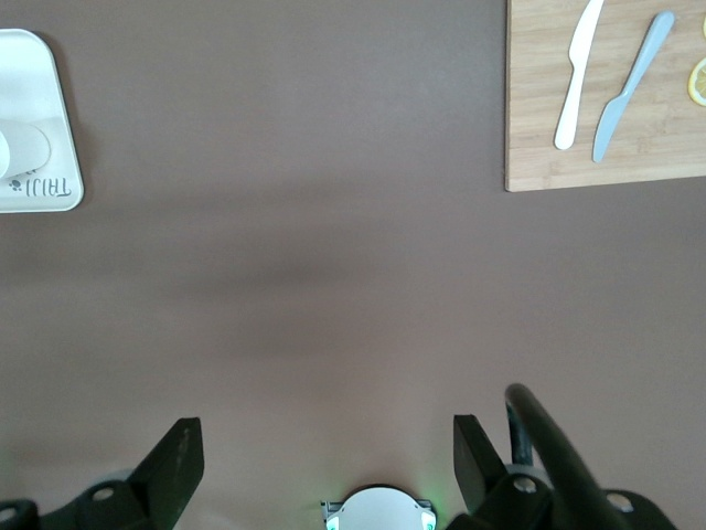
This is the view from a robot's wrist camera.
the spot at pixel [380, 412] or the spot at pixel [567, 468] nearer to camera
The spot at pixel [567, 468], it seems.
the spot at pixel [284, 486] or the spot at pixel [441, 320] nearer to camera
The spot at pixel [441, 320], it seems.
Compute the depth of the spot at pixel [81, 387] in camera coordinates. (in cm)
It's 66.9cm away.
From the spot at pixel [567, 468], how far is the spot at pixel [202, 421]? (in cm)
Looks like 68.9cm.
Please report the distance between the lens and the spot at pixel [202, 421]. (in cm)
68.3cm, roughly.
